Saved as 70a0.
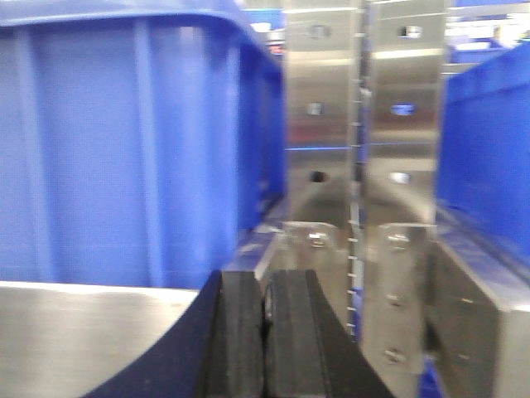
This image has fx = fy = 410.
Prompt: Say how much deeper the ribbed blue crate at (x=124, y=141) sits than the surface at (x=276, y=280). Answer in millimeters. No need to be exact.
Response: Around 125 millimetres.

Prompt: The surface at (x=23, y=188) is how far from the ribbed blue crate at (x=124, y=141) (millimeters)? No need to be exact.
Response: Around 66 millimetres.

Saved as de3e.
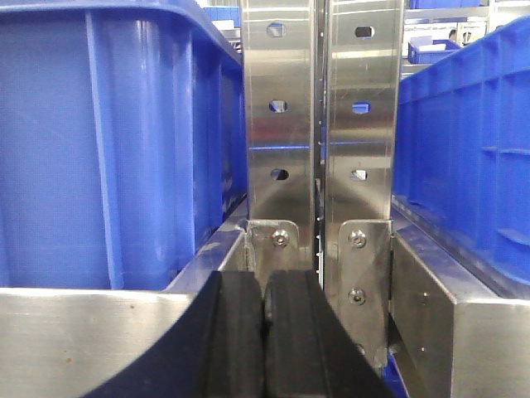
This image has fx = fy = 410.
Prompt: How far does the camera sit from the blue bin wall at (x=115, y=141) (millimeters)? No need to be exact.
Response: Around 219 millimetres.

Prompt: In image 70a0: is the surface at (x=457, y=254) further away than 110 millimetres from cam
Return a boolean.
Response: True

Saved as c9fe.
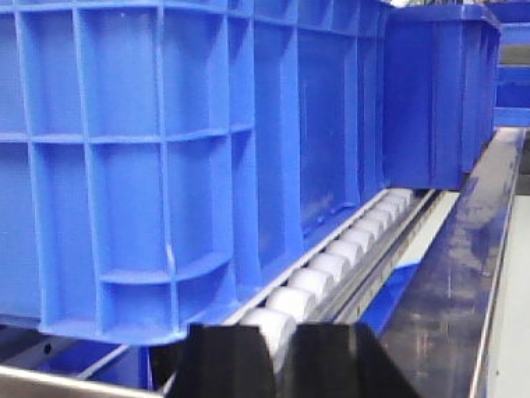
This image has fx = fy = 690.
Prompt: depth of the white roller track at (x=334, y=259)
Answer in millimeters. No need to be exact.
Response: Around 438 millimetres.

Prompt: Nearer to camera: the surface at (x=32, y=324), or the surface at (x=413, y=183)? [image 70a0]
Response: The surface at (x=32, y=324).

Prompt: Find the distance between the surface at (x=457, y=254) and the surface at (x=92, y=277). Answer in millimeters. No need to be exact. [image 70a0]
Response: Around 227 millimetres.

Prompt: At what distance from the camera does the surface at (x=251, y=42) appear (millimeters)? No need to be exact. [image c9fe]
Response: Around 319 millimetres.

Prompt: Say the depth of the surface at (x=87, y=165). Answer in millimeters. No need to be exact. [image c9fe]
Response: Around 273 millimetres.

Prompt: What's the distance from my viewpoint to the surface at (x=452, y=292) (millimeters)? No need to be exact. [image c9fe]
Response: Around 301 millimetres.

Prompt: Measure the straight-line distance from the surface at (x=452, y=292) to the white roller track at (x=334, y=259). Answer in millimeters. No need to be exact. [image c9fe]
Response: Around 142 millimetres.

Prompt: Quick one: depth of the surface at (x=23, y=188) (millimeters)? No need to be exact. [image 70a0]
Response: Around 235 millimetres.

